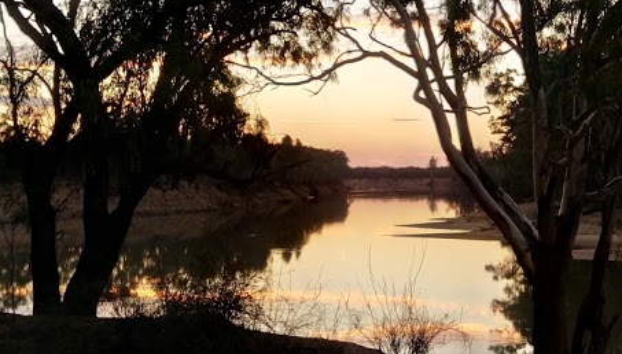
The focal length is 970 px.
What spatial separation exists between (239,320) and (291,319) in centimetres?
111

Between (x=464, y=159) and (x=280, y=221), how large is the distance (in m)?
36.2

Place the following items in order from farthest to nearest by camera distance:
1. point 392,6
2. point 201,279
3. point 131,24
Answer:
point 392,6
point 131,24
point 201,279

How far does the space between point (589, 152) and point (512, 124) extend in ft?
11.9

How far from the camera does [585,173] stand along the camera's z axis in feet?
32.2

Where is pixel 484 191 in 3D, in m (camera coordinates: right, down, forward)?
(1.86, 0.15, 10.35)

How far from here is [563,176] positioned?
34.9 ft

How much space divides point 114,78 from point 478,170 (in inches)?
163

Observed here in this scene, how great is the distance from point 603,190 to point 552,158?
0.61 m

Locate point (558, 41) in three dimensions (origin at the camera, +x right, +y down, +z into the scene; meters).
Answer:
(2.62, -1.43, 10.10)

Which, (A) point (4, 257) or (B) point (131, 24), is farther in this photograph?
(A) point (4, 257)

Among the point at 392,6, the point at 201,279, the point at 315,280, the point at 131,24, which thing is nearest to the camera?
the point at 201,279

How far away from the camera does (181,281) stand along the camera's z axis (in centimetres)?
680

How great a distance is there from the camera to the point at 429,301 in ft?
59.6

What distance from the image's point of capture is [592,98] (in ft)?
26.2

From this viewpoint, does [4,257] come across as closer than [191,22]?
No

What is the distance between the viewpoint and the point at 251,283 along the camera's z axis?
288 inches

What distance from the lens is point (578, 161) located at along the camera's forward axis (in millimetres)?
9776

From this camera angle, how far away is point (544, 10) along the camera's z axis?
938 cm

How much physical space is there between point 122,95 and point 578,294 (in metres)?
13.1

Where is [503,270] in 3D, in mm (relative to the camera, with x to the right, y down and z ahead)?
(4839, 2356, 24281)

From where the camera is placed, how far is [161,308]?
658 cm
